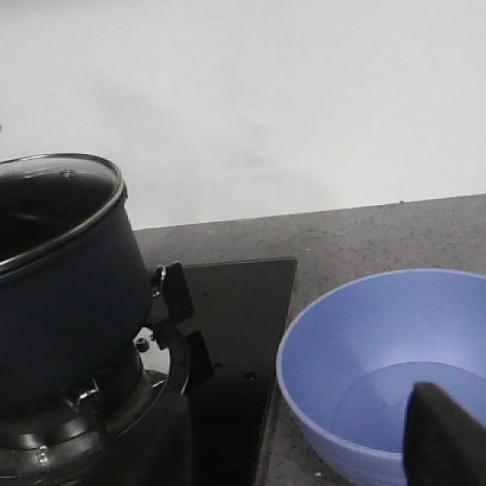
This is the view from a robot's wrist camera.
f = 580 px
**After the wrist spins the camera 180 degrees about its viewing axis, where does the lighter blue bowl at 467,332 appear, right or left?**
Left

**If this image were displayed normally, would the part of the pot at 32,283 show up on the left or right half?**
Left

